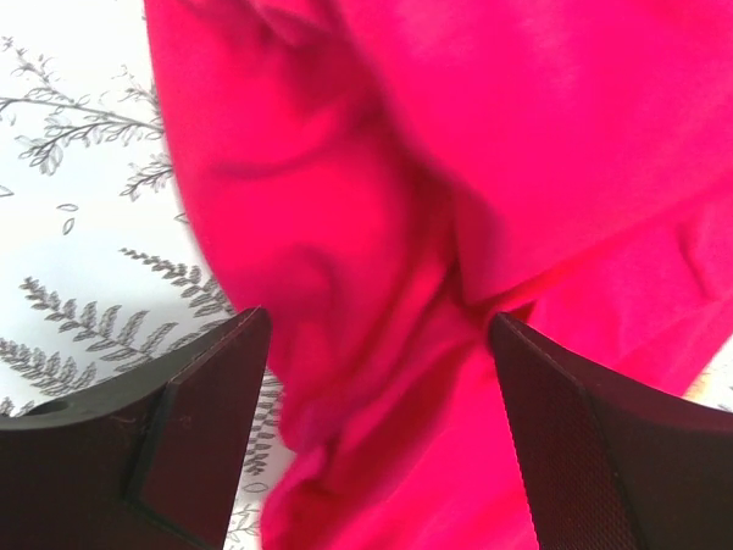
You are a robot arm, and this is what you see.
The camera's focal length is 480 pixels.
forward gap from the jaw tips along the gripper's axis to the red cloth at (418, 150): 25 mm.
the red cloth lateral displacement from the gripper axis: 12 mm to the right.
